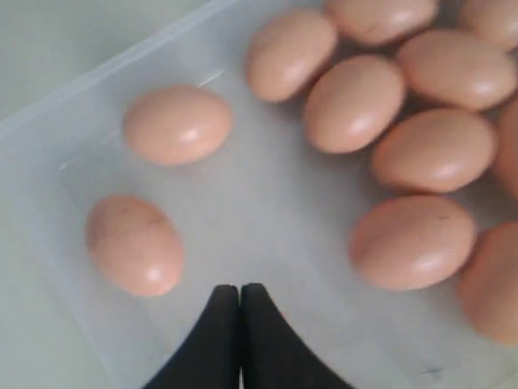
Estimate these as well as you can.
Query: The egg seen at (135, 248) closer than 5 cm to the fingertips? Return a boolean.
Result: False
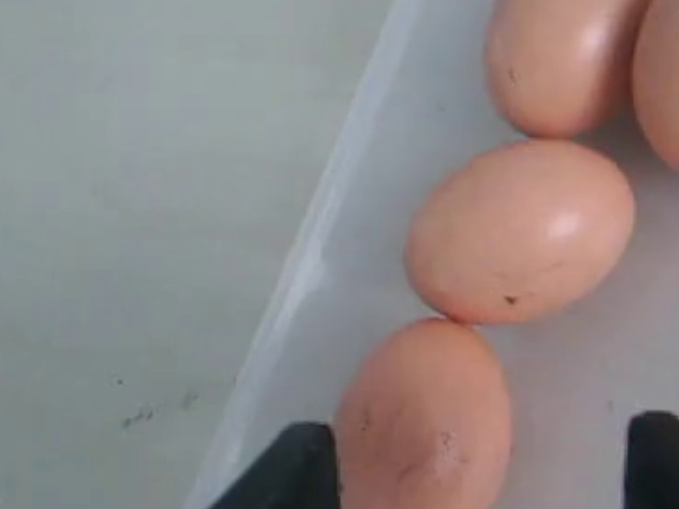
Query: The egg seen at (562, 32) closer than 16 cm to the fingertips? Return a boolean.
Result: True
